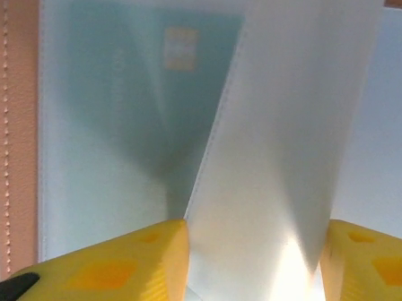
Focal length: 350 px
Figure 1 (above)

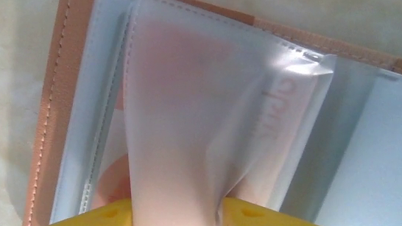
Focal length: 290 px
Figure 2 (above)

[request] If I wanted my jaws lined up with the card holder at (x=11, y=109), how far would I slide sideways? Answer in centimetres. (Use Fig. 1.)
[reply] 6.9 left
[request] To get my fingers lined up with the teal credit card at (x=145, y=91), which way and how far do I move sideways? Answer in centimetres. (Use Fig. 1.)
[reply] 3.1 left
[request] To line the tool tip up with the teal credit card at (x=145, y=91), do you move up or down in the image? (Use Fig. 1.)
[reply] up
